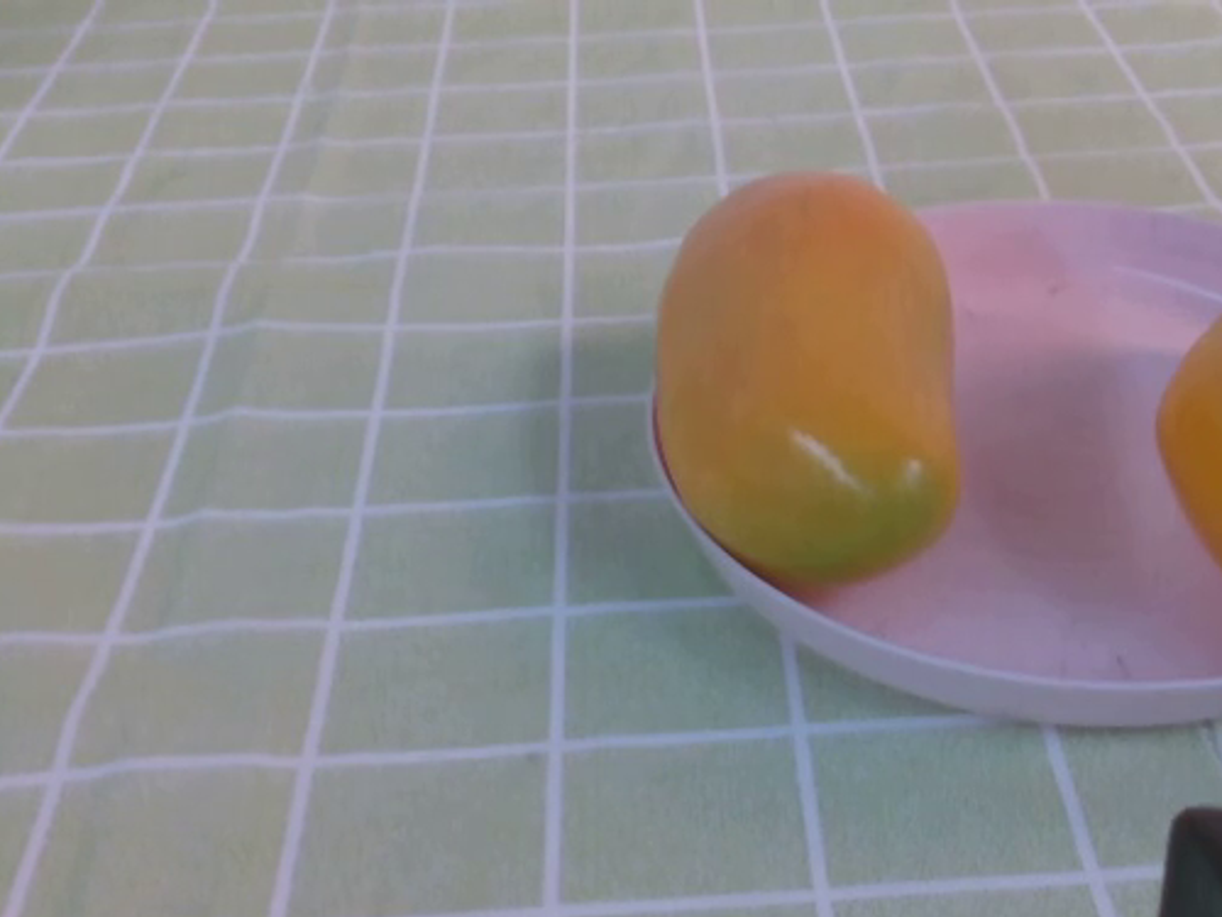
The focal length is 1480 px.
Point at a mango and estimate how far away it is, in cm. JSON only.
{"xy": [805, 319], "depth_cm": 29.3}
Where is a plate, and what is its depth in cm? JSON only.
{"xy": [1071, 600], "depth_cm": 31.5}
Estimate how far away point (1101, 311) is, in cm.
39.8
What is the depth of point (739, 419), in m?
0.286
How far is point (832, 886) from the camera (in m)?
0.265
